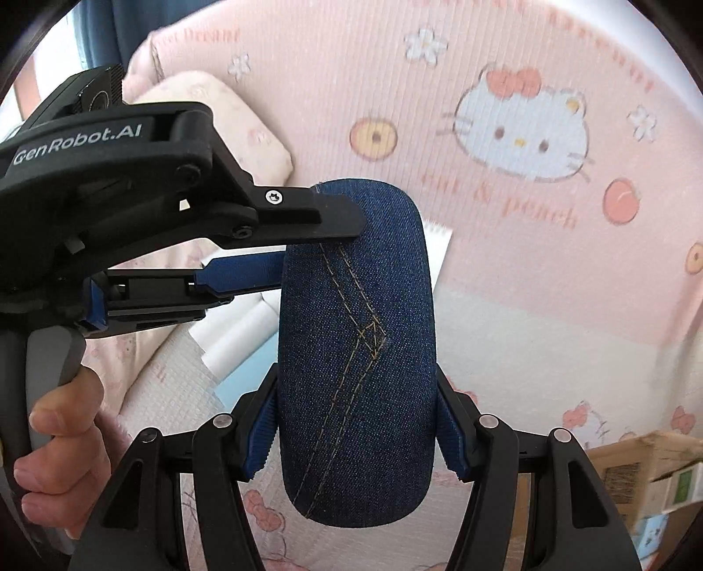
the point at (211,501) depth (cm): 4
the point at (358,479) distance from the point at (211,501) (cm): 6
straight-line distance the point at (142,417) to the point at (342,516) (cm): 28
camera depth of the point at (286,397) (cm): 10
